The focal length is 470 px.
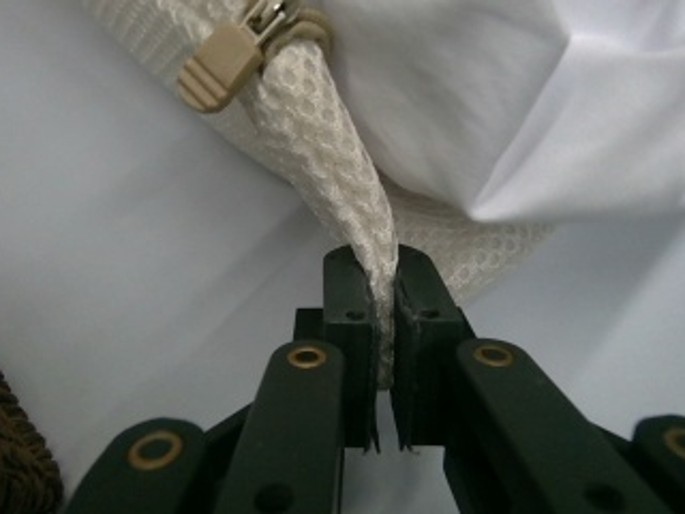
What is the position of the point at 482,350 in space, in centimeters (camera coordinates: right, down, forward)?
(2.0, 1.3, 6.7)

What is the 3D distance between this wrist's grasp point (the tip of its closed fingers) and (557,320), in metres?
0.049

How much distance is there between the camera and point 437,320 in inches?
2.84

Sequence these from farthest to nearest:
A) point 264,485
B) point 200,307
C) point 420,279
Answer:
point 200,307, point 420,279, point 264,485

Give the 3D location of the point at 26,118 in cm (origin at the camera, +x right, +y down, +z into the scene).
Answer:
(-9.6, -4.2, 13.6)

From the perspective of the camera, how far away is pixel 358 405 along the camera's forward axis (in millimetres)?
74

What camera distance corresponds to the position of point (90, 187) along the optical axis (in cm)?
12.6

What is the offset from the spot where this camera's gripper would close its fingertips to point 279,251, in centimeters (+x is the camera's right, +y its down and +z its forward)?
(-2.2, -0.3, 0.8)

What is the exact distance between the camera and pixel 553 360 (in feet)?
0.361

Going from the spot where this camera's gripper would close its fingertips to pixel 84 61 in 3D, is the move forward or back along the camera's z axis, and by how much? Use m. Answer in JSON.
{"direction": "forward", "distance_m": 0.037}

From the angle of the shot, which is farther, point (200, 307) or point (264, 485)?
point (200, 307)

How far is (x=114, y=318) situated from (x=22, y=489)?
41 millimetres

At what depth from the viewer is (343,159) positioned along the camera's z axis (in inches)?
3.28

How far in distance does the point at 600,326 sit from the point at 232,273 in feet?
0.300

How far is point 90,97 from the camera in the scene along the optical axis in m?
0.142

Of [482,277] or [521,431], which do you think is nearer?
[521,431]

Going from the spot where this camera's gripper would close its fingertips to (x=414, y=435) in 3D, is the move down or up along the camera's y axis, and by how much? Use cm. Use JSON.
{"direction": "down", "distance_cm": 2.6}

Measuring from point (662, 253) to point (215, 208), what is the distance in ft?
0.395

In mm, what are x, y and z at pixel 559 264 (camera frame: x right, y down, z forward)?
(56, 2, 123)

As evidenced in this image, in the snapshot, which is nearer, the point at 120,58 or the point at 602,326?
the point at 602,326

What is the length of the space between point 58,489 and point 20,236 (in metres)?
0.066

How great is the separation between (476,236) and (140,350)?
0.079 metres

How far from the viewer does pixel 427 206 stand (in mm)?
100

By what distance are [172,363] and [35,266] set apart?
0.148ft

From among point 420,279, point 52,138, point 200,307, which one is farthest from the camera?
point 52,138

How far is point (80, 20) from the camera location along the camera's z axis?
6.26 inches

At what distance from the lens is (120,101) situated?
14.2cm
